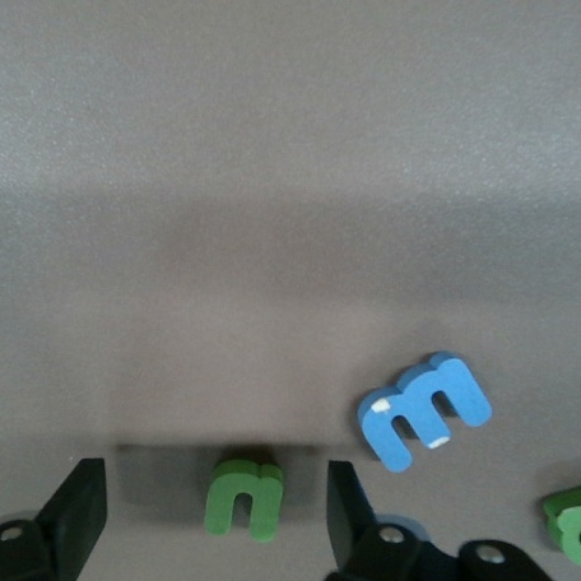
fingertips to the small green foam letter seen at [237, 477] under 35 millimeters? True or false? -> True
